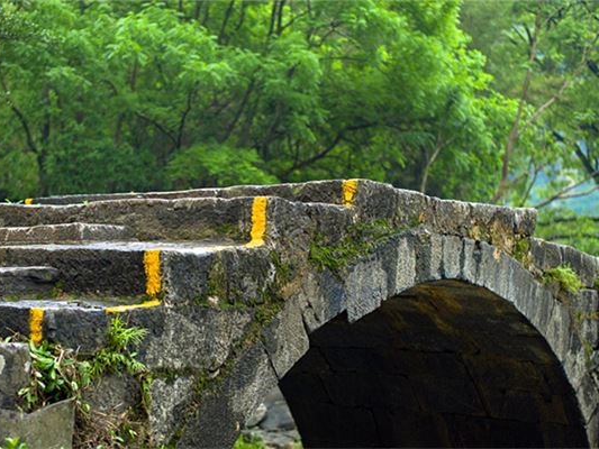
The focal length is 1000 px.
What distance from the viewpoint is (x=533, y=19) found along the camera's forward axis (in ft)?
59.9

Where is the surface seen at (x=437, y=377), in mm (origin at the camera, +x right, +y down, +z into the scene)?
(1194, 1325, 8654)

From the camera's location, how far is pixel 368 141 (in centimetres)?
1415

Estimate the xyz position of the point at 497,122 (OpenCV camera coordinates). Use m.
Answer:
(2.97, -1.53, 15.06)

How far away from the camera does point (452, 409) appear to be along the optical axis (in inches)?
350

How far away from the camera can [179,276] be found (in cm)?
374

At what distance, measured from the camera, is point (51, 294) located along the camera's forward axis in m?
3.82

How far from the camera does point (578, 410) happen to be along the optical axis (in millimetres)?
8095

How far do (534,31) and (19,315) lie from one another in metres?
15.8

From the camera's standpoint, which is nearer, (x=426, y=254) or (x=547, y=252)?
(x=426, y=254)

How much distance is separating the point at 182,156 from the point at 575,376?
20.4 ft

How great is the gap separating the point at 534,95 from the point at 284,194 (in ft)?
48.4

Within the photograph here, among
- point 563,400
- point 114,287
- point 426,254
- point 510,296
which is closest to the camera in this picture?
point 114,287

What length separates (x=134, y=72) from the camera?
13.1 meters

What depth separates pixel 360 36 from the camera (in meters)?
13.4

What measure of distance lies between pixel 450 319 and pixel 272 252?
12.3 feet

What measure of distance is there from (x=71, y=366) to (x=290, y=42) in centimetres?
1017

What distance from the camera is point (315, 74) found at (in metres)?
12.6

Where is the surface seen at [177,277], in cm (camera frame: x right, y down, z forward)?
(-46, 20, 373)

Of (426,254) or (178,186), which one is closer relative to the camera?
(426,254)

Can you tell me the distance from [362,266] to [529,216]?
2.40m

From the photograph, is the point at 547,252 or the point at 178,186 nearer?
the point at 547,252

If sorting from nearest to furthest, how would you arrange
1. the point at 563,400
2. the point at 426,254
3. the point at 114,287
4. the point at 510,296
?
1. the point at 114,287
2. the point at 426,254
3. the point at 510,296
4. the point at 563,400
